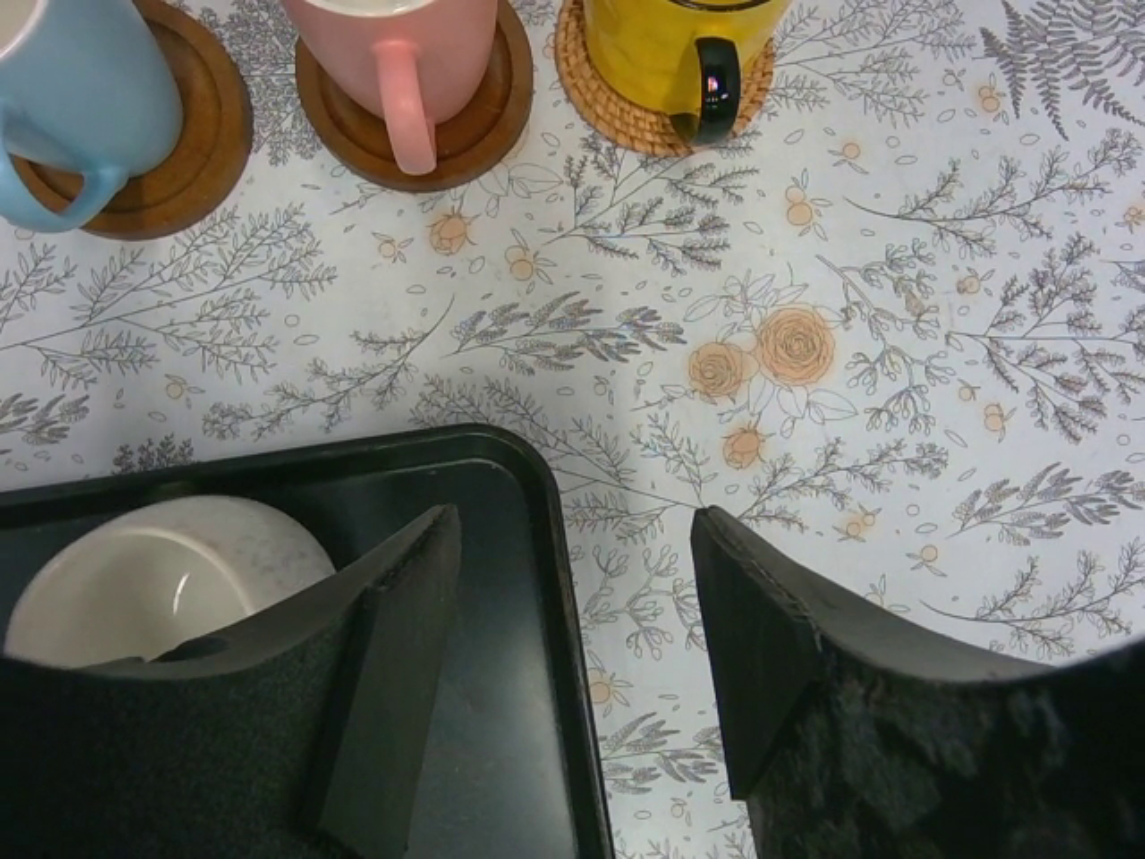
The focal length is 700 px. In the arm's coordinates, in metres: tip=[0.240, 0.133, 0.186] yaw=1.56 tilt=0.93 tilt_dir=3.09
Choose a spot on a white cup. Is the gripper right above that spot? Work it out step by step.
White cup: pixel (172, 571)
Spot straight below the gripper: (561, 500)
Error right in the image ≈ -0.141 m
Error up in the image ≈ -0.024 m
Image right, in the arm's axes = (cos(yaw), sin(yaw)) = (cos(1.56), sin(1.56)) = (0.011, 1.000)
Image up, in the arm's axes = (-sin(yaw), cos(yaw)) = (-1.000, 0.011)
Move = error right × image right + error up × image up = -0.141 × (0.011, 1.000) + (-0.024) × (-1.000, 0.011) = (0.022, -0.141) m
Goal = tip + move = (0.240, 0.133) + (0.022, -0.141) = (0.262, -0.008) m
Length of the move = √(0.022² + (-0.141)²) = 0.143 m
Lined up (within 0.02 m)? 0.143 ≥ 0.02, so no
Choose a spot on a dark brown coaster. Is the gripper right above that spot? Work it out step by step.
Dark brown coaster: pixel (185, 188)
Spot straight below the gripper: (561, 500)
Error right in the image ≈ -0.170 m
Error up in the image ≈ 0.140 m
Image right, in the arm's axes = (cos(yaw), sin(yaw)) = (cos(1.56), sin(1.56)) = (0.011, 1.000)
Image up, in the arm's axes = (-sin(yaw), cos(yaw)) = (-1.000, 0.011)
Move = error right × image right + error up × image up = -0.170 × (0.011, 1.000) + 0.140 × (-1.000, 0.011) = (-0.142, -0.168) m
Goal = tip + move = (0.240, 0.133) + (-0.142, -0.168) = (0.098, -0.035) m
Length of the move = √((-0.142)² + (-0.168)²) = 0.220 m
Lined up (within 0.02 m)? 0.220 ≥ 0.02, so no
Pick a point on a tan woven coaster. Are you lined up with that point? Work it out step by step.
Tan woven coaster: pixel (634, 126)
Spot straight below the gripper: (561, 500)
Error right in the image ≈ 0.035 m
Error up in the image ≈ 0.176 m
Image right, in the arm's axes = (cos(yaw), sin(yaw)) = (cos(1.56), sin(1.56)) = (0.011, 1.000)
Image up, in the arm's axes = (-sin(yaw), cos(yaw)) = (-1.000, 0.011)
Move = error right × image right + error up × image up = 0.035 × (0.011, 1.000) + 0.176 × (-1.000, 0.011) = (-0.176, 0.037) m
Goal = tip + move = (0.240, 0.133) + (-0.176, 0.037) = (0.064, 0.170) m
Length of the move = √((-0.176)² + 0.037²) = 0.180 m
Lined up (within 0.02 m)? 0.180 ≥ 0.02, so no
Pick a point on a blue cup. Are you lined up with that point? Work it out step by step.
Blue cup: pixel (90, 93)
Spot straight below the gripper: (561, 500)
Error right in the image ≈ -0.170 m
Error up in the image ≈ 0.146 m
Image right, in the arm's axes = (cos(yaw), sin(yaw)) = (cos(1.56), sin(1.56)) = (0.011, 1.000)
Image up, in the arm's axes = (-sin(yaw), cos(yaw)) = (-1.000, 0.011)
Move = error right × image right + error up × image up = -0.170 × (0.011, 1.000) + 0.146 × (-1.000, 0.011) = (-0.148, -0.168) m
Goal = tip + move = (0.240, 0.133) + (-0.148, -0.168) = (0.092, -0.035) m
Length of the move = √((-0.148)² + (-0.168)²) = 0.224 m
Lined up (within 0.02 m)? 0.224 ≥ 0.02, so no
